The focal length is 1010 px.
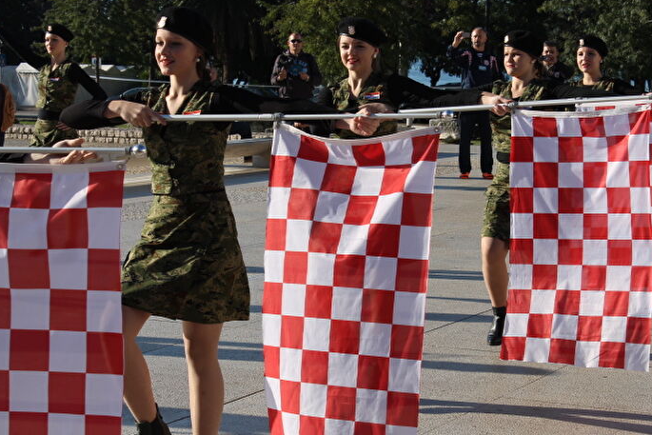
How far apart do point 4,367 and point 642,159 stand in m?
3.35

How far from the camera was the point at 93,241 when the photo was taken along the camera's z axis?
318 centimetres

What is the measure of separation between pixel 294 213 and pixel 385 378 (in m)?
0.74

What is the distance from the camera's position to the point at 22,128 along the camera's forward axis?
30797 millimetres

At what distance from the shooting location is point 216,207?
13.2ft

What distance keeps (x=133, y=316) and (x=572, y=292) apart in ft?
7.82

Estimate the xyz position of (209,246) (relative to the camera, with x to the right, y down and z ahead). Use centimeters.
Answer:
(-46, 11, 399)

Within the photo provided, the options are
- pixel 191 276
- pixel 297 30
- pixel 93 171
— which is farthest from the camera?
pixel 297 30

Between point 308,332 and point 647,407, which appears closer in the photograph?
point 308,332

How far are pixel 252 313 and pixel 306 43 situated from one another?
76.8 ft

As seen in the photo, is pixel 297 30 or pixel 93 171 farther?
pixel 297 30

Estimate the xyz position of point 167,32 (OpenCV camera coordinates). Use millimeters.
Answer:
(-637, -745, 4066)

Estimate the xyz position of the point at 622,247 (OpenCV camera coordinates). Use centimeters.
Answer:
(152, 16, 514)

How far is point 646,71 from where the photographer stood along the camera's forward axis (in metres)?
31.3

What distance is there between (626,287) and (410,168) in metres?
1.78

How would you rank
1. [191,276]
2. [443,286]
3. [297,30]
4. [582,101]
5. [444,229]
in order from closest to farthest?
[191,276] < [582,101] < [443,286] < [444,229] < [297,30]

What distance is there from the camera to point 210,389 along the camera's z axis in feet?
13.2

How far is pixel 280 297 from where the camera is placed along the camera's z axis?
402 cm

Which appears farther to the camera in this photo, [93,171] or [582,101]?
[582,101]

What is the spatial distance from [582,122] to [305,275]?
6.44 feet

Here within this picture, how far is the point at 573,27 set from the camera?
35.6 meters

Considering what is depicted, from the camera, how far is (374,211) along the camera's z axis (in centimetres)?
394

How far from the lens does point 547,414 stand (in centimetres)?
497
